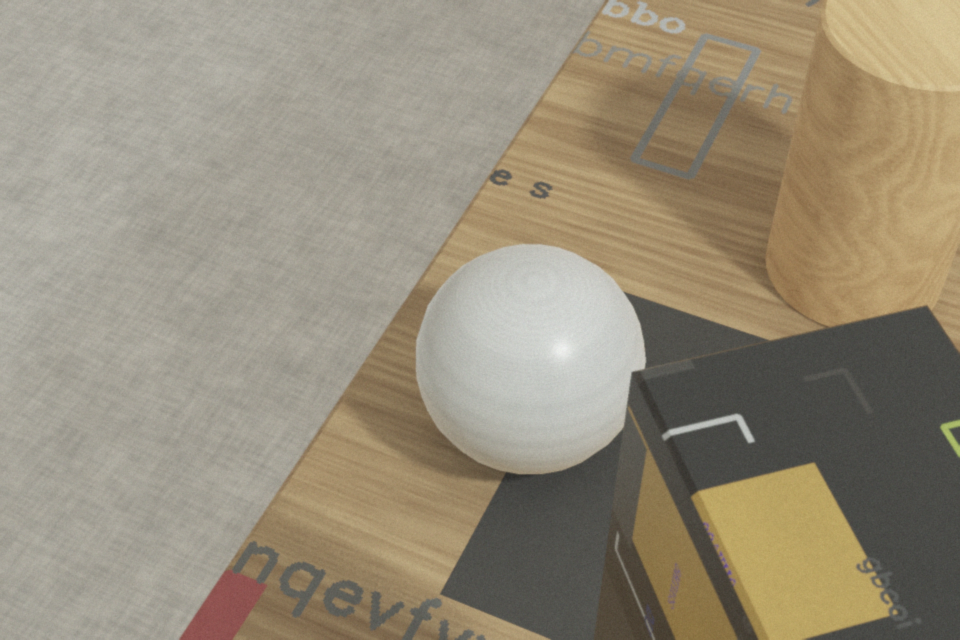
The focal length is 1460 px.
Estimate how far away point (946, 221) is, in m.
0.38
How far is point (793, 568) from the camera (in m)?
0.16
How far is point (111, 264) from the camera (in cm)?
145.7
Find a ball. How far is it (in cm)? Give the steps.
Position in the image: (528, 358)
Edges: (489, 466), (566, 251)
Span in pixels = √((566 - 489)² + (466 - 251)²) = 228 px
Actual span ≈ 5.5 cm
Depth = focal length · actual span / span in pixels = 1460 · 5.5 / 228 = 35.2 cm
